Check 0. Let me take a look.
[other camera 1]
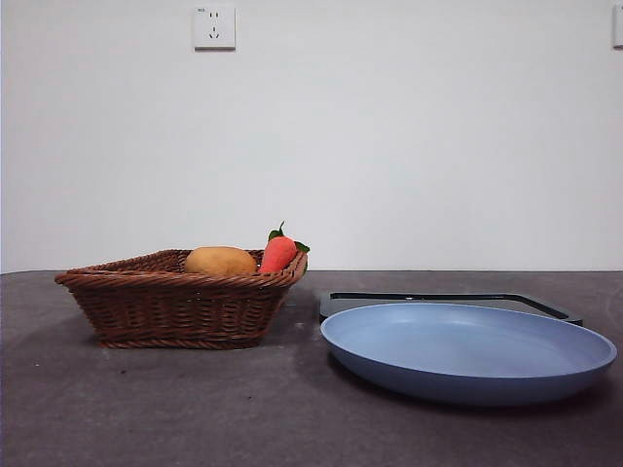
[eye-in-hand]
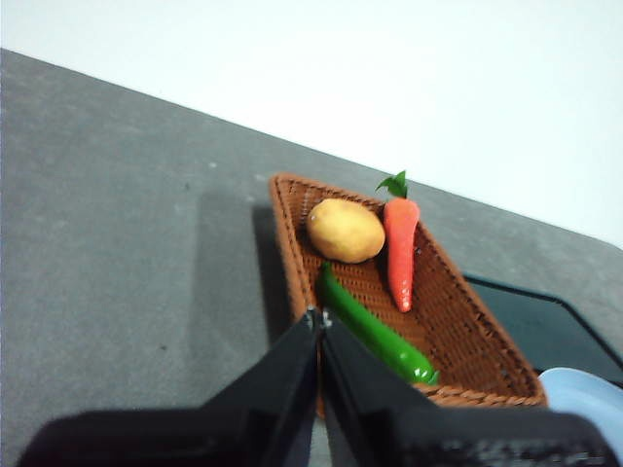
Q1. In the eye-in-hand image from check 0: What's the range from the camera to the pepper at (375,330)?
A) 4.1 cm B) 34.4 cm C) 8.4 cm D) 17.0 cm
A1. B

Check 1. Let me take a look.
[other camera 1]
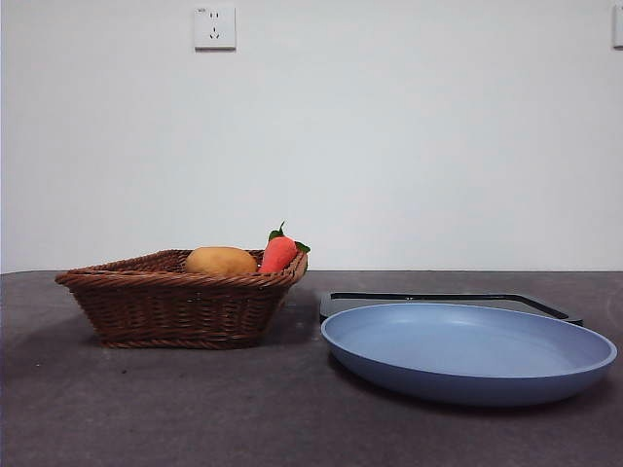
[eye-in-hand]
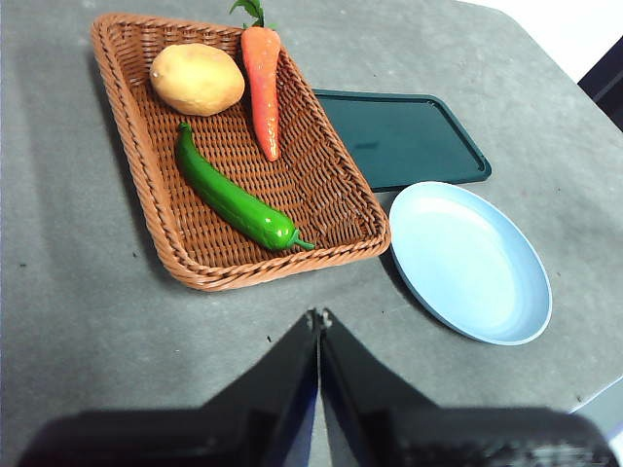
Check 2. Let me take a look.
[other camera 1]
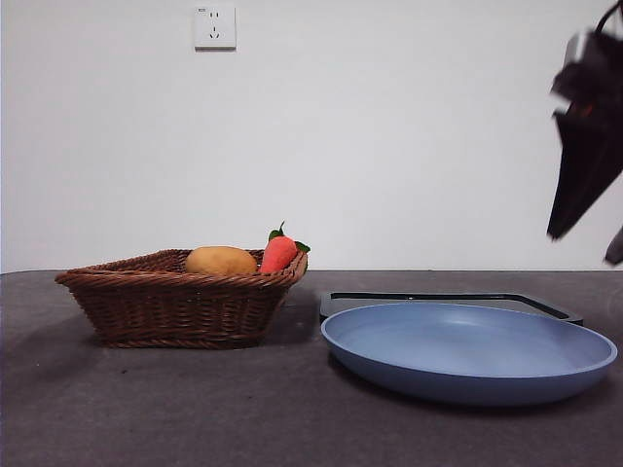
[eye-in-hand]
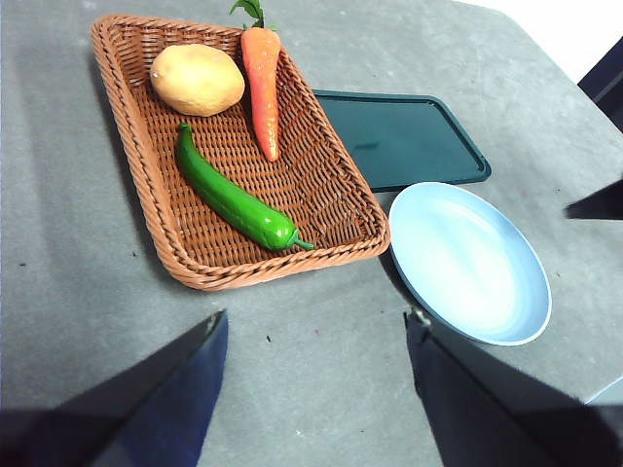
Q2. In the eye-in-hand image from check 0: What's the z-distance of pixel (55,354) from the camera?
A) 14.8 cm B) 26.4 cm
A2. B

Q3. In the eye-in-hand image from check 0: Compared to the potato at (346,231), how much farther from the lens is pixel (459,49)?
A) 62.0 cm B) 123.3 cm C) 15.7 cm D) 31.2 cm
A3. D

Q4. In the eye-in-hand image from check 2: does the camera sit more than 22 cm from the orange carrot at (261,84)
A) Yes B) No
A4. A

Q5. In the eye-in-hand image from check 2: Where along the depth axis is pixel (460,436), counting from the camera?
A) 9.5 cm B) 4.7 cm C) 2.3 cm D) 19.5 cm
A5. A

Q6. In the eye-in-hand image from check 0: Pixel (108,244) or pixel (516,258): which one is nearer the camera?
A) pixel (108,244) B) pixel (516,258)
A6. A

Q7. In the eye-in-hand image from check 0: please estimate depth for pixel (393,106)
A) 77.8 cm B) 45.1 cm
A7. A

